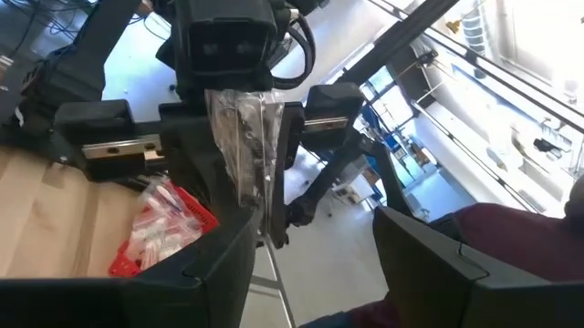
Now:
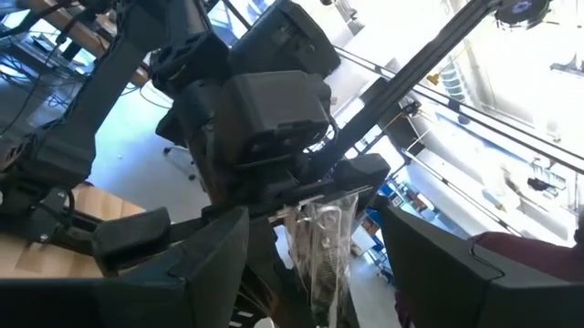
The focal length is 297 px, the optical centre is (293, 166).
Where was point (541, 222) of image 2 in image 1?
[540, 183]
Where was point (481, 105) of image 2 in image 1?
[500, 58]
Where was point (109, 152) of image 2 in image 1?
[116, 86]
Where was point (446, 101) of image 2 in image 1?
[464, 52]
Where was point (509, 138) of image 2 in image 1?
[523, 95]
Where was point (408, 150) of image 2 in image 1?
[417, 102]
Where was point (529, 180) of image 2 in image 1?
[536, 141]
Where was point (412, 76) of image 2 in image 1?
[427, 18]
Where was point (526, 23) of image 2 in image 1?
out of view
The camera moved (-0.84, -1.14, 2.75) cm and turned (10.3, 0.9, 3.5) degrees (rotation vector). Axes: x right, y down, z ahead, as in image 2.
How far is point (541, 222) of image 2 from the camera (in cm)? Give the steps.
Match in image 1: (540, 183)
Lens distortion: small
Corrected for the turn = (540, 183) rotated by (-10.3, -0.9, -3.5) degrees = (540, 222)
Parallax in x = 540 - 541 = -1 px, too small to triangulate
Depth ≈ 406.5 cm
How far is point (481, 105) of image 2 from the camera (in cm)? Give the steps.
Match in image 1: (500, 58)
Lens distortion: small
Corrected for the turn = (500, 58) rotated by (-10.3, -0.9, -3.5) degrees = (478, 105)
Parallax in x = 478 - 481 = -3 px, too small to triangulate
Depth ≈ 379.4 cm
